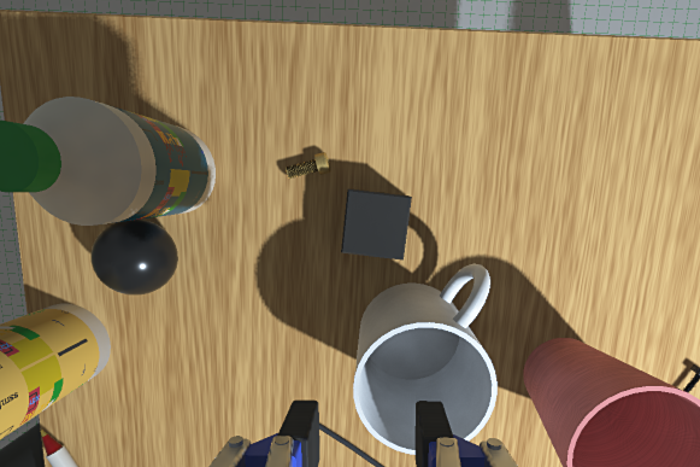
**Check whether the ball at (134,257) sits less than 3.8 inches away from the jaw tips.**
no

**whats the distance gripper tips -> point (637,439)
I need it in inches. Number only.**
9.3

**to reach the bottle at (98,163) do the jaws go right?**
no

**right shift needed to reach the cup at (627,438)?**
yes

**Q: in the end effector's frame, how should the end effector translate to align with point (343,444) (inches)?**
left 1.0 and down 4.6

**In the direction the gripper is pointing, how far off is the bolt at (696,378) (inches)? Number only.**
6.9

